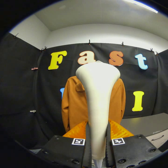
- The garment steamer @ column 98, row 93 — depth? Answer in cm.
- Depth: 11.7 cm.
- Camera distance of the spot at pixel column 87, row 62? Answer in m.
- 0.931 m, roughly.
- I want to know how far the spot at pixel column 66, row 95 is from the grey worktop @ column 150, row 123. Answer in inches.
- 25.1 in
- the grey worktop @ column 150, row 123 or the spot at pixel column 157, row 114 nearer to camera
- The grey worktop @ column 150, row 123, it seems.
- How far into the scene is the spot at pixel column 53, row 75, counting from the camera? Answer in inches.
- Depth: 37.9 in.
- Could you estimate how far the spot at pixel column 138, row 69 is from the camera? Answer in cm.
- I'd estimate 79.6 cm.
